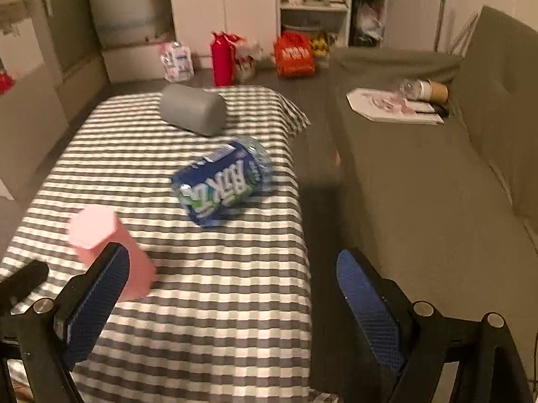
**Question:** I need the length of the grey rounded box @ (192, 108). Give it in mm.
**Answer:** Around 119 millimeters, longest side.

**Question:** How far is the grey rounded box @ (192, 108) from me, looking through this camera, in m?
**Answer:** Maybe 0.446 meters.

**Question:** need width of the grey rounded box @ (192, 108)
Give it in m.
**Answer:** Maybe 0.073 meters.

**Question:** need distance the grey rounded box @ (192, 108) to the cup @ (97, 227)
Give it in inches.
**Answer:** It's about 10.5 inches.

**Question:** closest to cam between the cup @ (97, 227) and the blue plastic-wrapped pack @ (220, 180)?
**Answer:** The cup, by the look of it.

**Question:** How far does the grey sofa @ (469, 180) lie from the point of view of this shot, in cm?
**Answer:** About 62.2 centimeters.

